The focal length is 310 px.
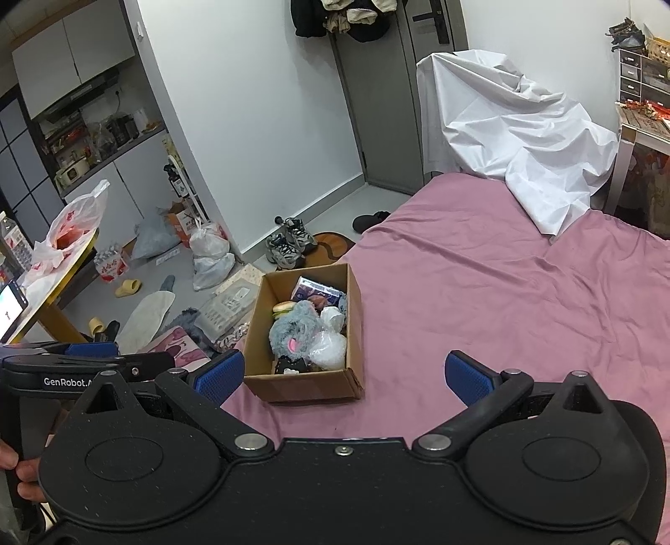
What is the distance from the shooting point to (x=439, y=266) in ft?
1.87

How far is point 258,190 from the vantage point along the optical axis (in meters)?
1.45

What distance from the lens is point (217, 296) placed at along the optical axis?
1.36 m

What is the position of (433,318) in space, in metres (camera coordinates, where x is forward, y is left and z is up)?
(0.492, -0.147, -0.069)

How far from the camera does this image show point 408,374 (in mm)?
435

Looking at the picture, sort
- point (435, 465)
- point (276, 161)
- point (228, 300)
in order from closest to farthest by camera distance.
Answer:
point (435, 465) < point (228, 300) < point (276, 161)

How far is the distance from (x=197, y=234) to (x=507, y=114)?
136.5 centimetres

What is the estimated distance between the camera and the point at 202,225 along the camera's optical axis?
55.93 inches

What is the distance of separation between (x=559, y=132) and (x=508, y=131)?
16.4cm

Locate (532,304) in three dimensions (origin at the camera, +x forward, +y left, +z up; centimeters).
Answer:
(44.1, -30.6, -4.6)

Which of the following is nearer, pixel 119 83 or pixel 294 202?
pixel 294 202

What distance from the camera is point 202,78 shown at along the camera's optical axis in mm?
1026

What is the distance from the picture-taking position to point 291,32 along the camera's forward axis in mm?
1170

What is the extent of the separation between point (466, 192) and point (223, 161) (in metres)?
1.05

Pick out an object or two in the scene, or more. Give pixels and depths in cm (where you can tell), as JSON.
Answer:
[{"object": "grey fluffy plush", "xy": [295, 331], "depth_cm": 47.0}, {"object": "cardboard box", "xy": [355, 331]}]

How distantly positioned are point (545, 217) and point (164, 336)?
1.39m

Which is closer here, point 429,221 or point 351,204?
point 429,221

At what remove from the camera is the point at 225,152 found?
4.113 feet
